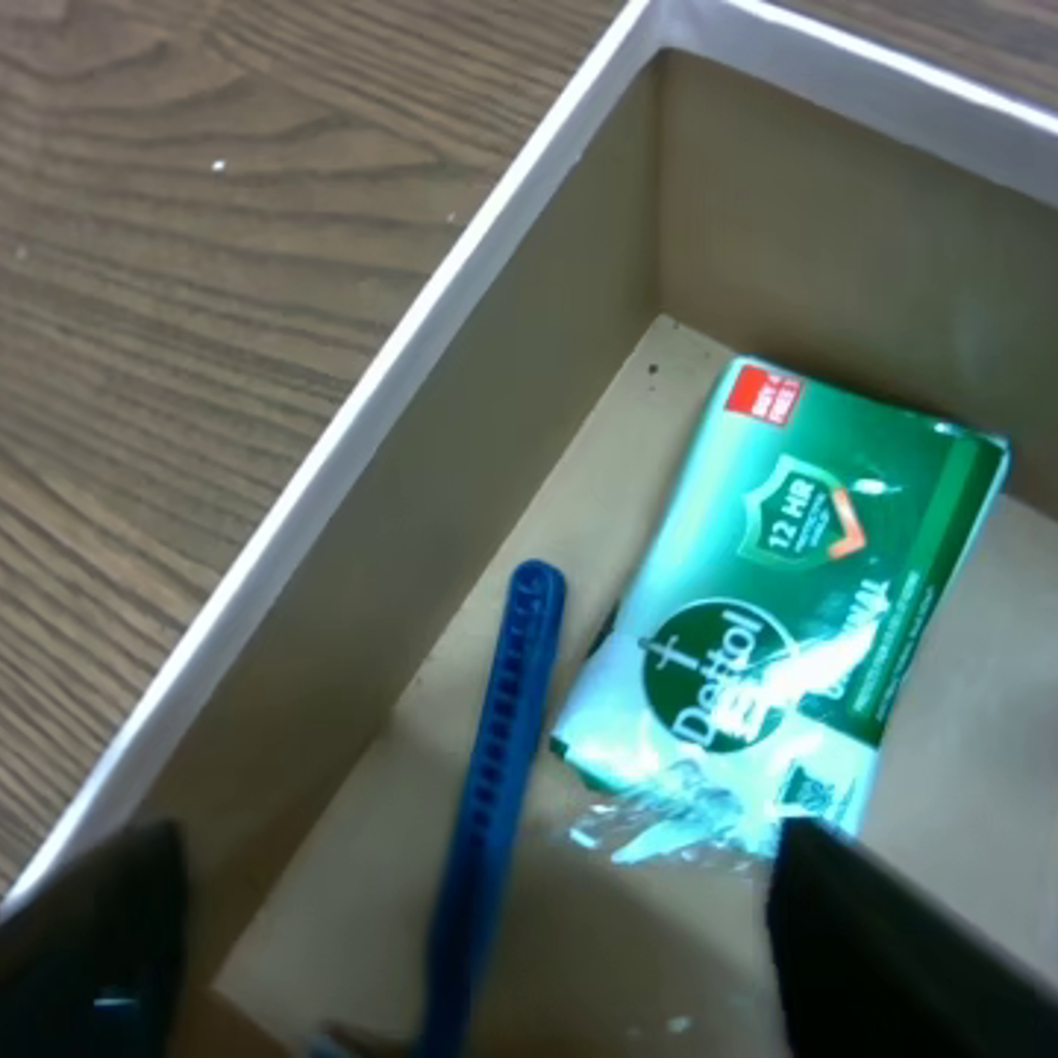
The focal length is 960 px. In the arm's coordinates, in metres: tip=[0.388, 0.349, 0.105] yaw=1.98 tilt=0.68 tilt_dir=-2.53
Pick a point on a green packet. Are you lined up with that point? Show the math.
Green packet: pixel (721, 718)
Where the gripper would land if lowered vertically: (549, 809)
Gap right in the image ~ 0.034 m
Gap up in the image ~ 0.017 m
Image right, in the arm's axes = (cos(yaw), sin(yaw)) = (cos(1.98), sin(1.98)) = (-0.398, 0.917)
Image up, in the arm's axes = (-sin(yaw), cos(yaw)) = (-0.917, -0.398)
Move = gap right * image right + gap up * image up = 0.034 * (-0.398, 0.917) + 0.017 * (-0.917, -0.398) = (-0.029, 0.024) m
Goal = tip + move = (0.388, 0.349) + (-0.029, 0.024) = (0.359, 0.373) m
Distance to move = sqrt((-0.029)**2 + 0.024**2) = 0.038 m
Lined up (within 0.02 m)? 0.038 >= 0.02, so no
